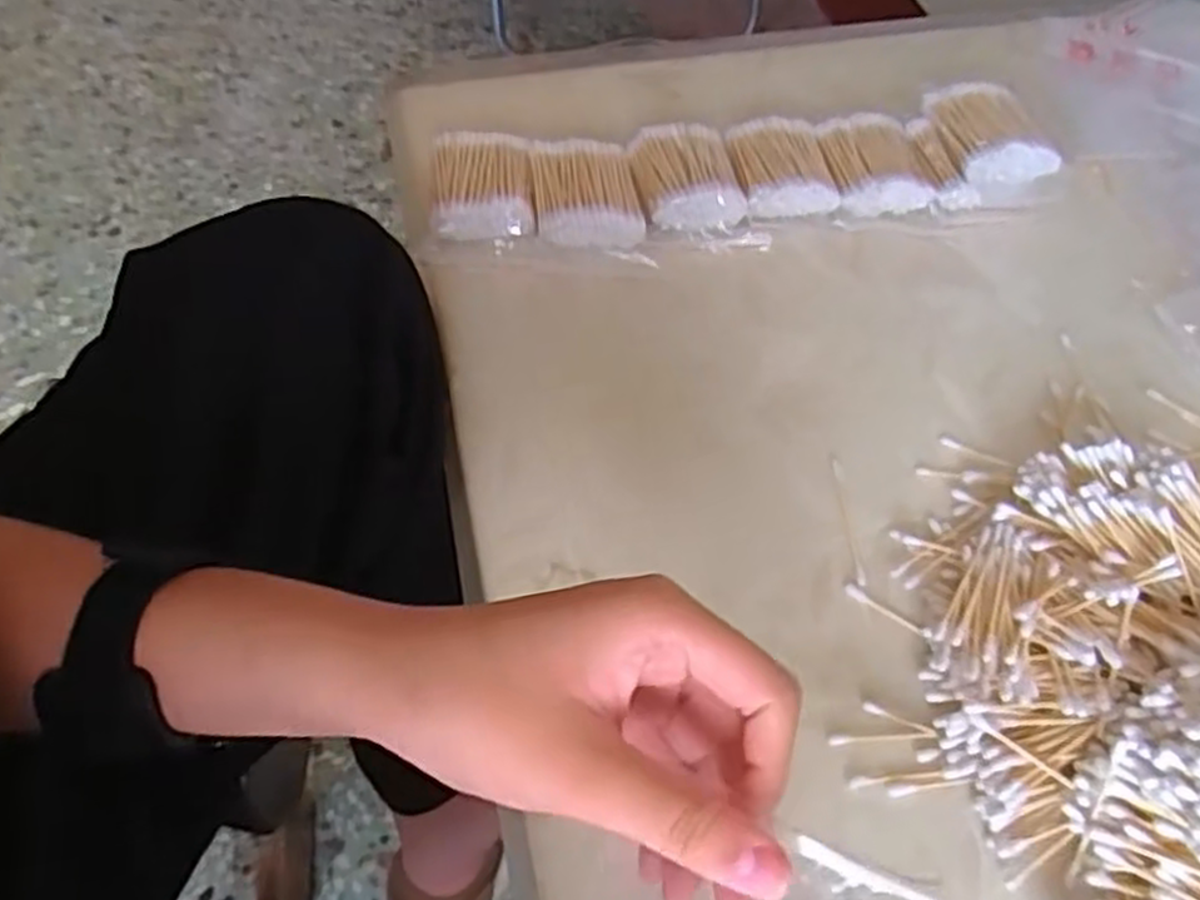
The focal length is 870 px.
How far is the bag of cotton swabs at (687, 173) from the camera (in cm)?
54.9
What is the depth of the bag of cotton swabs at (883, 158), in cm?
56.9
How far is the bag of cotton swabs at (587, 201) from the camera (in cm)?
53.7
